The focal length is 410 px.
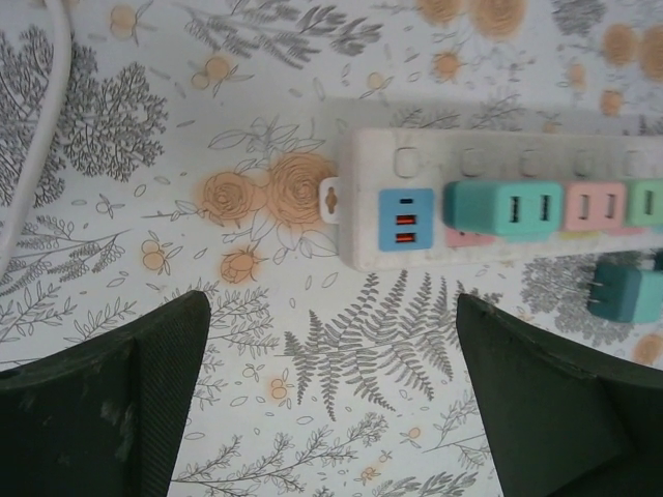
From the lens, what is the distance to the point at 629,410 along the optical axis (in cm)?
6.0

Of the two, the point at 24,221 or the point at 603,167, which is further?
the point at 603,167

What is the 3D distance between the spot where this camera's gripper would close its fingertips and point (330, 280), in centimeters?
10.1

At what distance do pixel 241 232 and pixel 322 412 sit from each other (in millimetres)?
128

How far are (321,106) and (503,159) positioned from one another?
111mm

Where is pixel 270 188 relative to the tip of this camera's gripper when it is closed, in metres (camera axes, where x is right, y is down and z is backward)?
(-0.033, -0.053, -0.081)

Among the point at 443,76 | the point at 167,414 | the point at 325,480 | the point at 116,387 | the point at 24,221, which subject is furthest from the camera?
the point at 325,480

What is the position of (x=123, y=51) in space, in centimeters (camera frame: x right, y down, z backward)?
(-10.1, -9.8, -19.9)

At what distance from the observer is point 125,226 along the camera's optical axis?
21.1 cm

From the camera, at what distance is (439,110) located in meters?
0.254

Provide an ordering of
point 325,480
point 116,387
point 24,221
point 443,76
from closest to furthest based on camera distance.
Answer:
1. point 116,387
2. point 24,221
3. point 443,76
4. point 325,480

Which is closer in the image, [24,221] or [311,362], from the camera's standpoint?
[24,221]

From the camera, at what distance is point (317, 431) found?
264mm

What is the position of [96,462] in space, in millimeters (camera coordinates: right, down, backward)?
(-46, 43, -81)

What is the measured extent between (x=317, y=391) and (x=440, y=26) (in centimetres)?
24.0

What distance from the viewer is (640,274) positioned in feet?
0.959

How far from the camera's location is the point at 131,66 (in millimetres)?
201

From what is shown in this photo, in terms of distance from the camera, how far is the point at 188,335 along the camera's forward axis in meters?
0.128

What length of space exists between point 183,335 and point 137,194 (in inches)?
4.59

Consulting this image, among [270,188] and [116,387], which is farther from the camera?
[270,188]

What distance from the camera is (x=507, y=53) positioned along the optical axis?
0.261m

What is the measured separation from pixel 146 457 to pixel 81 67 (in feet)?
0.604

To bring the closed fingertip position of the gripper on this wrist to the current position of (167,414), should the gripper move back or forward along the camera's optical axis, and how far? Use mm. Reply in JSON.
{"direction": "back", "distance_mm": 37}

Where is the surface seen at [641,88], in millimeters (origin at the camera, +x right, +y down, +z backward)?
(234, -120, -299)

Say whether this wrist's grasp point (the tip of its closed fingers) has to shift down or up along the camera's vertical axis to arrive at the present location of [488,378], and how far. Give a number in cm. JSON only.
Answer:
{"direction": "down", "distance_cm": 1.8}

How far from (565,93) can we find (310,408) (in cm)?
27.6

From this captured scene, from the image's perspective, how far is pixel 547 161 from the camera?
0.810 ft
